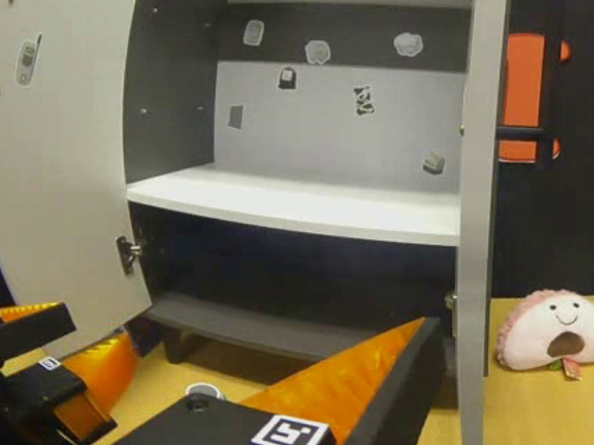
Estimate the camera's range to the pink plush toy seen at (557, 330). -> 63.9 centimeters.
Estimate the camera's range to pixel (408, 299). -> 72.3 centimeters.
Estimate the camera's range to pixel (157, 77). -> 65.5 centimeters.
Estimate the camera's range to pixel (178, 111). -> 72.8 centimeters.
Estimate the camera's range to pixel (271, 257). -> 90.1 centimeters.
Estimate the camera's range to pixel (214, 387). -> 69.9 centimeters.
